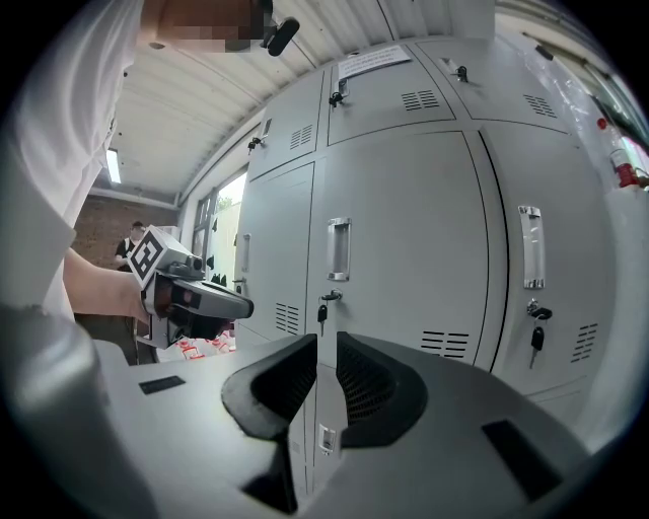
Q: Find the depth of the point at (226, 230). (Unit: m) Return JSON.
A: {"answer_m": 2.075}
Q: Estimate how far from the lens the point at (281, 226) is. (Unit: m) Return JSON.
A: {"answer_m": 0.341}
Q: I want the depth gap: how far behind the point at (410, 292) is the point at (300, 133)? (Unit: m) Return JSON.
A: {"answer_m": 0.141}
